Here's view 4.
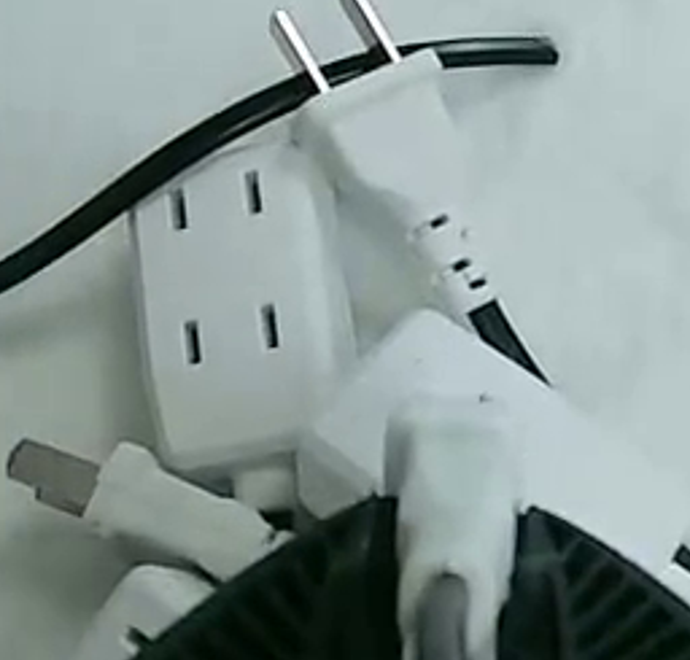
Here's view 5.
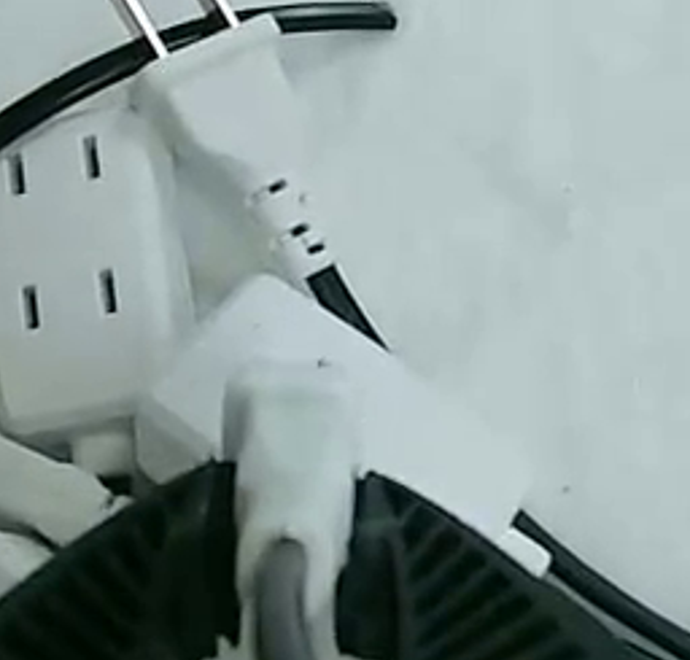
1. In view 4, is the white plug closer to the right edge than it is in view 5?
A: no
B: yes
B
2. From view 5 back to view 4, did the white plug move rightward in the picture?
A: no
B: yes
B
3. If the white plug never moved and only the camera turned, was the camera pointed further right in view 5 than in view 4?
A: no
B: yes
B
